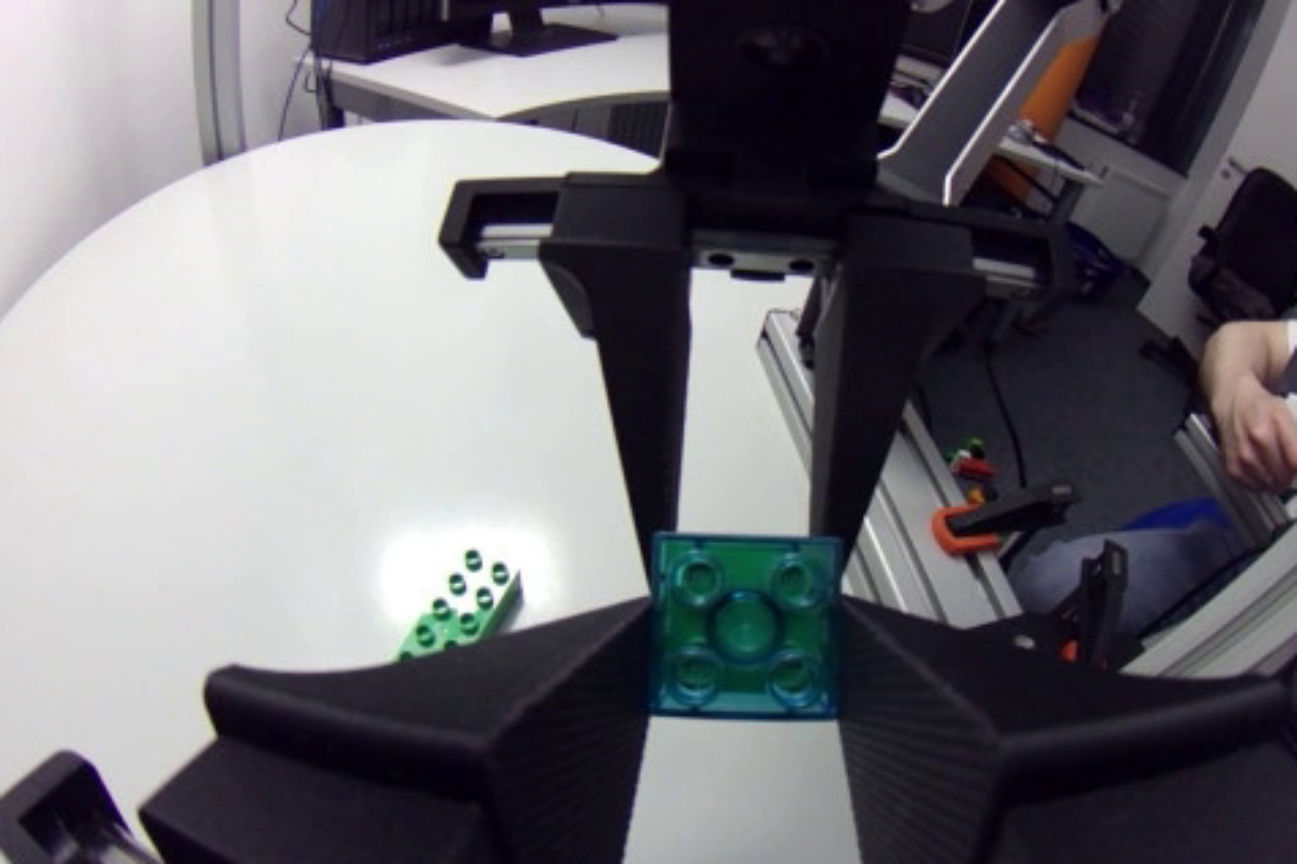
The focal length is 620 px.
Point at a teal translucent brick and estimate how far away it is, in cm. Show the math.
Location: (747, 590)
Endpoints: (743, 714), (747, 537)
Size in the image = √((747 - 743)² + (714 - 537)²) = 177 px
True size ≈ 3.0 cm
Distance = focal length · true size / size in the image = 620 · 3.0 / 177 = 10.5 cm
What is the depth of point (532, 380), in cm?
40.5
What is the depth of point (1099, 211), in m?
2.591
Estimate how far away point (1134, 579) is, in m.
0.554
